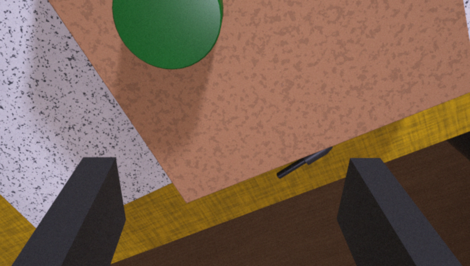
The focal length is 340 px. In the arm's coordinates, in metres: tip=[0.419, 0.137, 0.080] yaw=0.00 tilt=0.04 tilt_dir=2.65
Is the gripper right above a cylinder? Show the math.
Cylinder: pixel (168, 29)
Spot straight below the gripper: (233, 67)
Gap right in the image ≈ -0.034 m
Gap up in the image ≈ 0.027 m
Image right, in the arm's axes = (cos(yaw), sin(yaw)) = (cos(0.00), sin(0.00)) = (1.000, 0.000)
Image up, in the arm's axes = (-sin(yaw), cos(yaw)) = (0.000, 1.000)
Move = gap right × image right + gap up × image up = -0.034 × (1.000, 0.000) + 0.027 × (0.000, 1.000) = (-0.034, 0.027) m
Goal = tip + move = (0.419, 0.137) + (-0.034, 0.027) = (0.385, 0.164) m
Length of the move = √((-0.034)² + 0.027²) = 0.043 m
Lined up (within 0.02 m)? 0.043 ≥ 0.02, so no
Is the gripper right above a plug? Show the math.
Plug: pixel (303, 162)
Spot straight below the gripper: (233, 67)
Gap right in the image ≈ 0.064 m
Gap up in the image ≈ -0.102 m
Image right, in the arm's axes = (cos(yaw), sin(yaw)) = (cos(0.00), sin(0.00)) = (1.000, 0.000)
Image up, in the arm's axes = (-sin(yaw), cos(yaw)) = (0.000, 1.000)
Move = gap right × image right + gap up × image up = 0.064 × (1.000, 0.000) + (-0.102) × (0.000, 1.000) = (0.064, -0.102) m
Goal = tip + move = (0.419, 0.137) + (0.064, -0.102) = (0.483, 0.035) m
Length of the move = √(0.064² + (-0.102)²) = 0.120 m
Lined up (within 0.02 m)? 0.120 ≥ 0.02, so no
